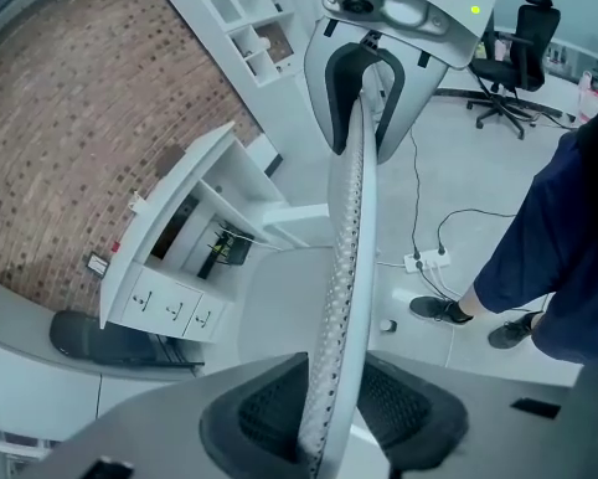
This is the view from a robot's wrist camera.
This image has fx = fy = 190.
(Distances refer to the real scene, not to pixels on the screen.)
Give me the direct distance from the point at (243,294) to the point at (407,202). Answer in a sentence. The distance is about 1203 mm.
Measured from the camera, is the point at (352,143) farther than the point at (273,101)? no
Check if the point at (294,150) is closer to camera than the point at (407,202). no
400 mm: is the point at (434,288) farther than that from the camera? yes
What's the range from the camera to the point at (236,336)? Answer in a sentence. The depth is 1088 mm.
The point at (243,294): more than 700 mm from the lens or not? yes
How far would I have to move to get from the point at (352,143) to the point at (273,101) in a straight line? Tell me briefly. 1614 mm or so.
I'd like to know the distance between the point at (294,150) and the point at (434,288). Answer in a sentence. I get 1656 mm.
